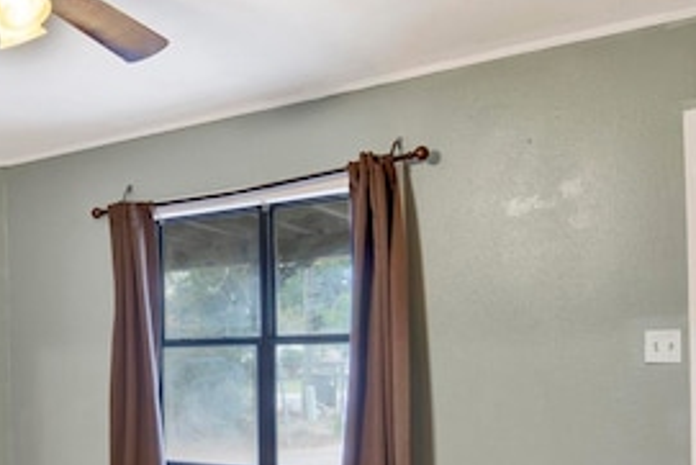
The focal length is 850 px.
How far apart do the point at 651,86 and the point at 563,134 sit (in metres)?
0.30

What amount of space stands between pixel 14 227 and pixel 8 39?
9.02ft

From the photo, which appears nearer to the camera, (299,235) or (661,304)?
(661,304)

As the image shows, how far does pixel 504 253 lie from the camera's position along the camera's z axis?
11.0 ft

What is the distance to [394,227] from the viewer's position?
3.43 m

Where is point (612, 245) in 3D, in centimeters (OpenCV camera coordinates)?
(89, 6, 320)

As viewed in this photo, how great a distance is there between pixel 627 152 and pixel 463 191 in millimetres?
567

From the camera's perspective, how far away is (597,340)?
3183 millimetres

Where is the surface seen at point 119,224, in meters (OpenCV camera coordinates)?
(-1.12, -0.04, 4.09)

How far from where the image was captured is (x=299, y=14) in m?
2.94

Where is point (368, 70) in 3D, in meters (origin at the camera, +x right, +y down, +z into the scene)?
(0.06, -0.62, 3.55)

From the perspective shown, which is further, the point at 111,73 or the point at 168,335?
the point at 168,335

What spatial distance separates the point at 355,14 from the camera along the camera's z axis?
299 centimetres

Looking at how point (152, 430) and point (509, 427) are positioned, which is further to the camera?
point (152, 430)

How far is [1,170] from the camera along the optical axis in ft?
15.2

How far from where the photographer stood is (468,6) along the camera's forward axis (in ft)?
9.90

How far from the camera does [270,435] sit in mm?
3815

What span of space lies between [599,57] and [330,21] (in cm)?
97

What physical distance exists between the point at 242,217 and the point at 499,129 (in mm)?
1235

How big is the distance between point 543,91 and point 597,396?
3.65 ft

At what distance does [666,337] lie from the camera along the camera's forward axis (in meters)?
3.09
